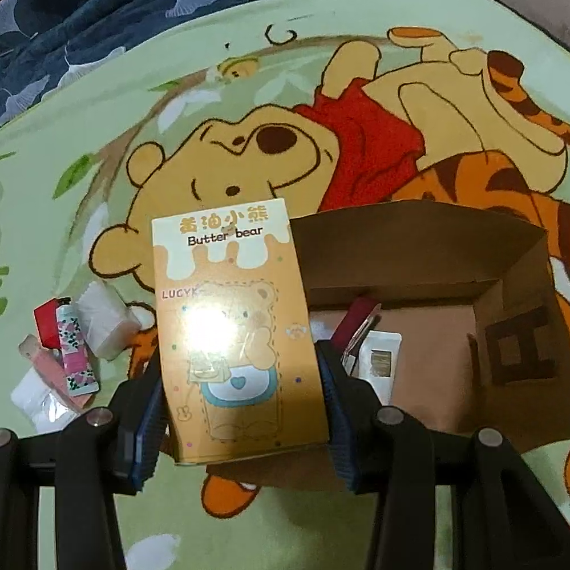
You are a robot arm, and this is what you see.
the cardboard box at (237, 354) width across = 4 cm
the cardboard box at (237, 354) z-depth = 10 cm
